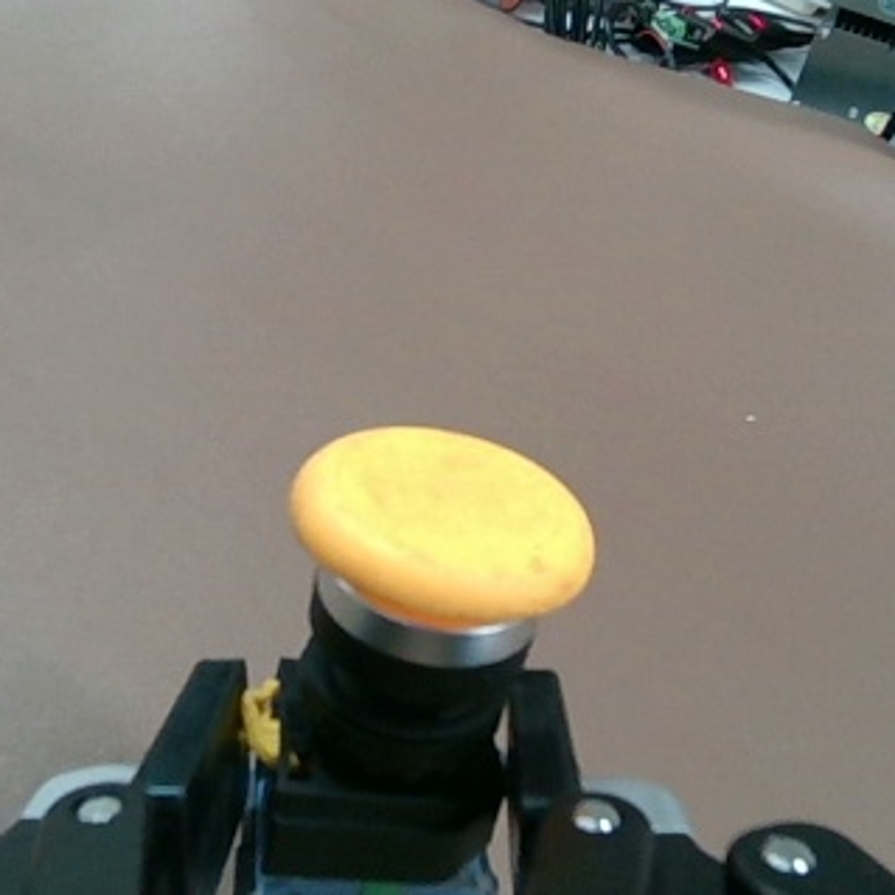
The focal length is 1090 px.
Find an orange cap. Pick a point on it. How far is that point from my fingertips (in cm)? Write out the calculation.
Where the fingertips would meet: at (375, 771), depth ≈ 16.4 cm
Orange cap: at (441, 517), depth ≈ 12.7 cm
Forward = object depth - fingertip depth = 12.7 - 16.4 = -3.7 cm
Right of the fingertips ≈ 1.0 cm
Down from the fingertips ≈ -4.4 cm
Distance = √(forward² + right² + down²) = √((-3.7)² + 1.0² + (-4.4)²) = 5.8 cm
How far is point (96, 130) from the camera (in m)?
0.429
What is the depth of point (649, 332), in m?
0.383
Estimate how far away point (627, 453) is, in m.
0.320
